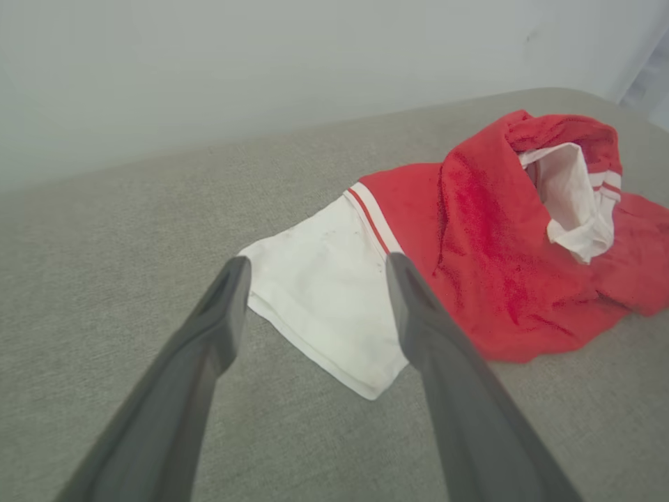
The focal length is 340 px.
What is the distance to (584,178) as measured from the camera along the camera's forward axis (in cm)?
22.5

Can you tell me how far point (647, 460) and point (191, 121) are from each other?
0.61m

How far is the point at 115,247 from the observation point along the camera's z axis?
0.26m

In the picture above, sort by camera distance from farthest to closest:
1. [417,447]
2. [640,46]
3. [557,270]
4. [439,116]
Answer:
1. [640,46]
2. [439,116]
3. [557,270]
4. [417,447]

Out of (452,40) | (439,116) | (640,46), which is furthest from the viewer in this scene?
(640,46)

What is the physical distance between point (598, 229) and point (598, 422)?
0.12m

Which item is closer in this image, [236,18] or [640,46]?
[236,18]

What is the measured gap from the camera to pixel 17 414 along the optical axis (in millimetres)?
180

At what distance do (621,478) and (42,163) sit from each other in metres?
0.70

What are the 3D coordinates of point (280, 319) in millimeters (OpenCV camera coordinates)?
(-35, 45, 222)

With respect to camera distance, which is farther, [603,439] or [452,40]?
[452,40]

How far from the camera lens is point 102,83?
1.422ft

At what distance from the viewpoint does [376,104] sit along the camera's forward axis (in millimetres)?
630

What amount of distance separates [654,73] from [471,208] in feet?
3.74

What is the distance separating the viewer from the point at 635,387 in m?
0.21

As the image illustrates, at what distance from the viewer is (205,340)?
7.5 centimetres

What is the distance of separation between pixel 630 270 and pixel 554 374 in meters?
0.10

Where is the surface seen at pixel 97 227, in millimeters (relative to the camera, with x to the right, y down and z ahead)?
(-193, -19, 274)

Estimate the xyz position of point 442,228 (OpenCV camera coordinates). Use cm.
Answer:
(8.5, -1.8, 26.8)

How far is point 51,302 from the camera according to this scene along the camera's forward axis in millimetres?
226

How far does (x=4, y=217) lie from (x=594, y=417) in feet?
1.54

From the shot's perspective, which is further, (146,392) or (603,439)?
(603,439)

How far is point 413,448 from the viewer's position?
0.602ft
